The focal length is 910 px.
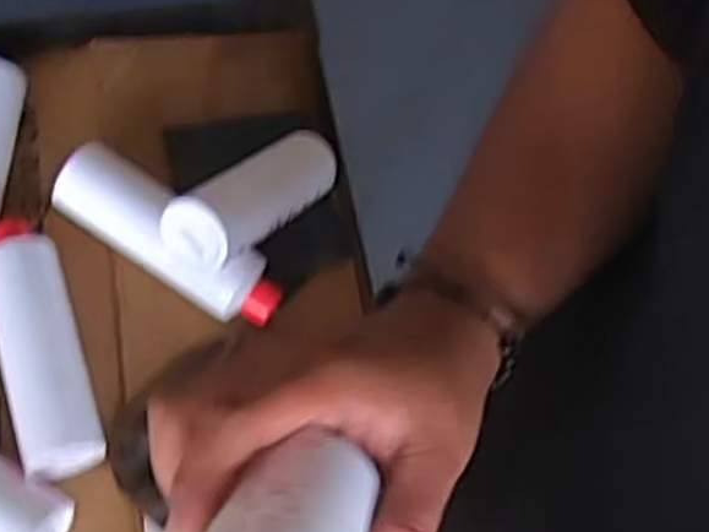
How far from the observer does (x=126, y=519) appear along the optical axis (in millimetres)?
567

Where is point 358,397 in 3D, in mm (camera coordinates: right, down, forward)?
(1, 45, 314)

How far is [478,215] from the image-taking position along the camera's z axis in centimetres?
40.5

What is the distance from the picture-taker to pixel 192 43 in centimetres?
73.0

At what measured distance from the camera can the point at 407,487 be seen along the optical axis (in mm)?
315

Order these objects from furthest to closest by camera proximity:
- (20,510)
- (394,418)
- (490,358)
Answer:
(20,510) > (490,358) > (394,418)

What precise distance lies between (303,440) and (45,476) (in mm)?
318

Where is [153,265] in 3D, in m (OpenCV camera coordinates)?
(-0.138, 0.000, 0.621)

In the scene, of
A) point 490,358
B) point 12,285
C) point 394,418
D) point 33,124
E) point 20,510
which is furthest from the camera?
point 33,124

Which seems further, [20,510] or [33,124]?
[33,124]

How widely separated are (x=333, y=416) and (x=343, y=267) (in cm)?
34.3

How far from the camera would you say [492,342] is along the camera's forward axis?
37.2 centimetres

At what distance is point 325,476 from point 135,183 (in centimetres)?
36.2

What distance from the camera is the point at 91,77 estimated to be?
2.360 ft

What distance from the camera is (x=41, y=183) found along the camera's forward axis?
672mm

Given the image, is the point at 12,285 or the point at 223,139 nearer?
the point at 12,285

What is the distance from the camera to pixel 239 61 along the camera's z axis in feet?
2.428

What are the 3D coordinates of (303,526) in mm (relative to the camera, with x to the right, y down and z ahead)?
(-16, 79, 278)

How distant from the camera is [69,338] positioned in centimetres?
58.0

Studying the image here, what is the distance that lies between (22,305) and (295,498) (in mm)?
354

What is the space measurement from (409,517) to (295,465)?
45 millimetres

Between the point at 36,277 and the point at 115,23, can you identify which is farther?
the point at 115,23

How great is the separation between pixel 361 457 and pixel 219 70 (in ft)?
1.628
